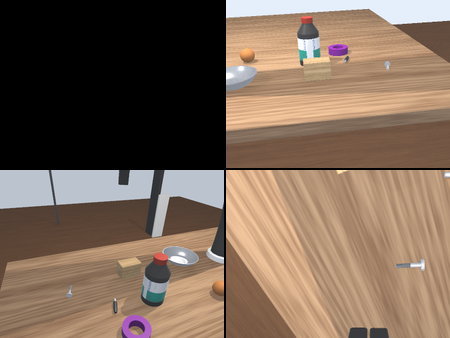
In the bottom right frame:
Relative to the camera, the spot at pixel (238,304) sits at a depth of 171cm.
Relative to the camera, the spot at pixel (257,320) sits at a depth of 177cm.
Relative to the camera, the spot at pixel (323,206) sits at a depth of 36cm.
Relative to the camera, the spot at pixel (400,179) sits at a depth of 33cm.
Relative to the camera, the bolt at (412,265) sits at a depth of 38cm.
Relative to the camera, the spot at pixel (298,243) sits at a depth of 39cm.
